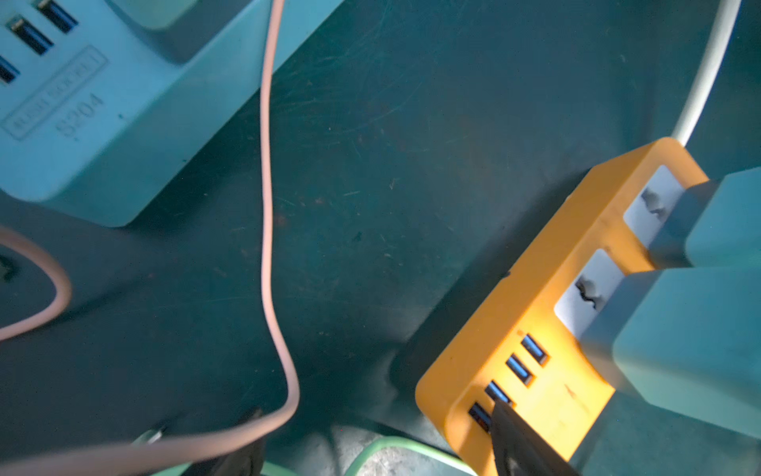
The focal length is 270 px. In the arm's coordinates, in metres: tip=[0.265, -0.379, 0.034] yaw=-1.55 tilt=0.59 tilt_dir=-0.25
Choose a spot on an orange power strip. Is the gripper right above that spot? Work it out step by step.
Orange power strip: at (513, 356)
Where the gripper would land: (367, 385)
Error right in the image ~ 0.051 m
Error up in the image ~ 0.016 m
Image right, in the arm's axes = (cos(yaw), sin(yaw)) = (cos(-1.55), sin(-1.55)) = (0.021, -1.000)
Image up, in the arm's axes = (-sin(yaw), cos(yaw)) = (1.000, 0.021)
Move = error right * image right + error up * image up = 0.051 * (0.021, -1.000) + 0.016 * (1.000, 0.021) = (0.017, -0.051) m
New position = tip + move = (0.265, -0.379) + (0.017, -0.051) = (0.282, -0.430) m
Distance to move = sqrt(0.017**2 + (-0.051)**2) = 0.054 m
Lined up (within 0.02 m)? 0.054 >= 0.02, so no
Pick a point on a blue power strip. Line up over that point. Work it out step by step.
Blue power strip: at (109, 114)
Where the gripper would land: (367, 385)
Error right in the image ~ -0.083 m
Error up in the image ~ 0.090 m
Image right, in the arm's axes = (cos(yaw), sin(yaw)) = (cos(-1.55), sin(-1.55)) = (0.021, -1.000)
Image up, in the arm's axes = (-sin(yaw), cos(yaw)) = (1.000, 0.021)
Move = error right * image right + error up * image up = -0.083 * (0.021, -1.000) + 0.090 * (1.000, 0.021) = (0.088, 0.085) m
New position = tip + move = (0.265, -0.379) + (0.088, 0.085) = (0.353, -0.294) m
Distance to move = sqrt(0.088**2 + 0.085**2) = 0.122 m
Lined up to begin with (within 0.02 m)? 0.122 >= 0.02, so no
